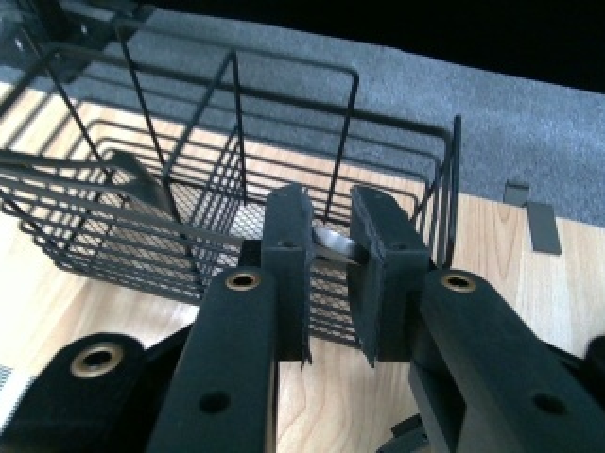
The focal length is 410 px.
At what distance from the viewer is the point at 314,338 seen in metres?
0.267

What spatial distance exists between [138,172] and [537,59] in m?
1.152

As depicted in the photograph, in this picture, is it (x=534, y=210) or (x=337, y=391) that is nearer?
(x=337, y=391)

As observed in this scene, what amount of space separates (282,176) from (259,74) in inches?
44.84

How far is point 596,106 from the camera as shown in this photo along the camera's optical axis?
134.8 centimetres

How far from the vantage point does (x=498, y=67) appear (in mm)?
1103

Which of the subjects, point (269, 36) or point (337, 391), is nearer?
point (337, 391)

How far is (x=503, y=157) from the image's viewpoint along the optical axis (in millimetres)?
1216

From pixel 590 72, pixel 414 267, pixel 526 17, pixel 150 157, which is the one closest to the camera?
pixel 414 267

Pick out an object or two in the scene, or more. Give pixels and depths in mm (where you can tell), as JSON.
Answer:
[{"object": "basket", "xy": [184, 189], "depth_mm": 304}, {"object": "thin silvery metal utensil", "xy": [337, 250]}]

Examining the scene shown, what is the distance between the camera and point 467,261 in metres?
0.302

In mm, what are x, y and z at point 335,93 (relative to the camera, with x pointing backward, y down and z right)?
(-1320, -429, 106)

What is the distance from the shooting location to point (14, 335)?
0.255 m

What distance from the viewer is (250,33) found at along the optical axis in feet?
4.713

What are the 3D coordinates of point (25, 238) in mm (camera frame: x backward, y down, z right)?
(-289, 9, -197)

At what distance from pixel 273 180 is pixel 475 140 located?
1.098 meters

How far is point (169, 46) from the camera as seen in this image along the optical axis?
4.603ft

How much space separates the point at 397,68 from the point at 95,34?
3.327 feet
